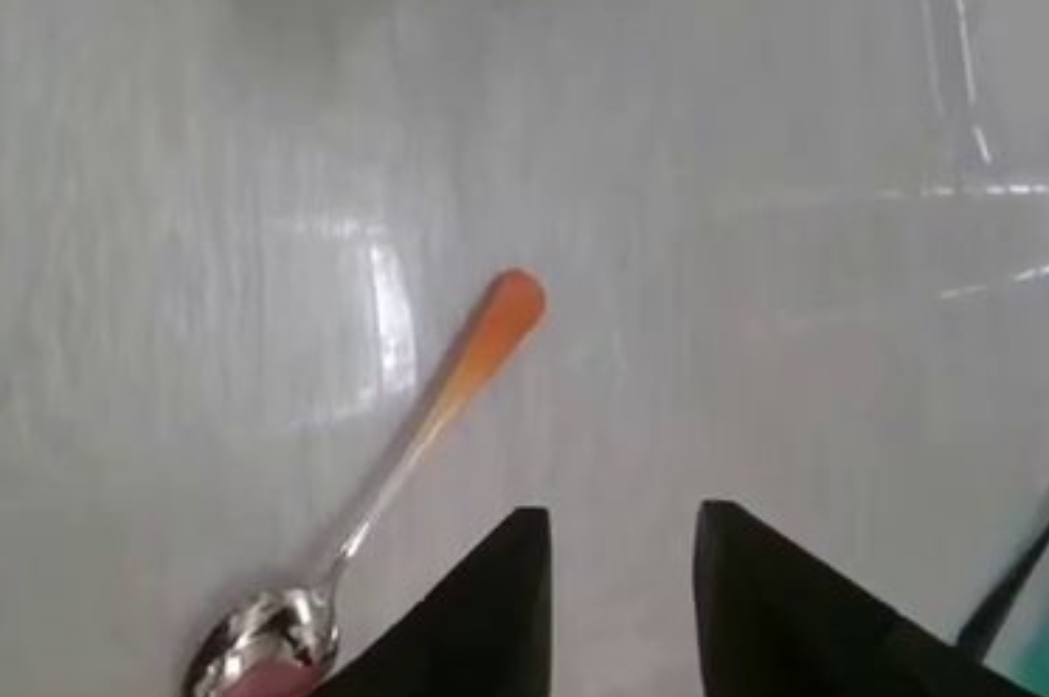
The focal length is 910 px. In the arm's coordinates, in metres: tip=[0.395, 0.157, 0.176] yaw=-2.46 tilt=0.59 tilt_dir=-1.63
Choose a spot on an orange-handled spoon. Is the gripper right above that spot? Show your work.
Orange-handled spoon: at (389, 490)
Spot straight below the gripper: (319, 488)
Error right in the image ≈ 0.021 m
Error up in the image ≈ 0.000 m
Image right, in the arm's axes = (cos(yaw), sin(yaw)) = (cos(-2.46), sin(-2.46)) = (-0.777, -0.630)
Image up, in the arm's axes = (-sin(yaw), cos(yaw)) = (0.630, -0.777)
Move = error right × image right + error up × image up = 0.021 × (-0.777, -0.630) + 0.000 × (0.630, -0.777) = (-0.016, -0.013) m
Goal = tip + move = (0.395, 0.157) + (-0.016, -0.013) = (0.379, 0.144) m
Distance to move = √((-0.016)² + (-0.013)²) = 0.021 m
Lined up (within 0.02 m)? 0.021 ≥ 0.02, so no
